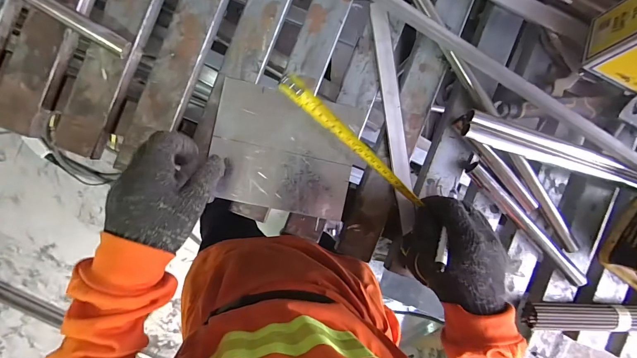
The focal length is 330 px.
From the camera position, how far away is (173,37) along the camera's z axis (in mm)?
410

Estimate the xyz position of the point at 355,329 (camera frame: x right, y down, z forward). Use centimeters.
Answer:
(4.1, 16.9, 36.7)

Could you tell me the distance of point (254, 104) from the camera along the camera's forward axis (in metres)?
0.422

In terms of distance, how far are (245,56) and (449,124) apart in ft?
0.946

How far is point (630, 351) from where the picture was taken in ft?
1.617

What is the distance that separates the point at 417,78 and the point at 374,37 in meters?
0.079

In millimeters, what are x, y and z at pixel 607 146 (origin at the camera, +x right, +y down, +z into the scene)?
(389, -43, 441)

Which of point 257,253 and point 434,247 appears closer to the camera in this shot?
point 434,247

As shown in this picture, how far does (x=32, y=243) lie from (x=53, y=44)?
1238 millimetres

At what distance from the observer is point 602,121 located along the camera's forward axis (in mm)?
442

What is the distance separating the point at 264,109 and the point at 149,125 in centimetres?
14.5

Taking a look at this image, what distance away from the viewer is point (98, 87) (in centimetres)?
40.4

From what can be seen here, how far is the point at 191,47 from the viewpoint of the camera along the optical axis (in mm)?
413

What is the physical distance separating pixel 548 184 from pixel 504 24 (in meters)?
0.233

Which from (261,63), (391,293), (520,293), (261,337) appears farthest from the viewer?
(391,293)

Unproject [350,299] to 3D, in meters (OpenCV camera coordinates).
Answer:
(0.044, 0.170, 0.461)

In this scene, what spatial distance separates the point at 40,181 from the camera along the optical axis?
1232 millimetres

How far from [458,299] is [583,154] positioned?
11.48 inches

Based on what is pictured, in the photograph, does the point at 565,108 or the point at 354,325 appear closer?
the point at 354,325

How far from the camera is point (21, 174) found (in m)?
1.232

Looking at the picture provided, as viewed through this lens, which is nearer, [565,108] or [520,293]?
[565,108]

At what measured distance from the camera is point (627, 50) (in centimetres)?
37.6

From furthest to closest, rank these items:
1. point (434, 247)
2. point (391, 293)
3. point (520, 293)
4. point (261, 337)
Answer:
1. point (391, 293)
2. point (520, 293)
3. point (434, 247)
4. point (261, 337)
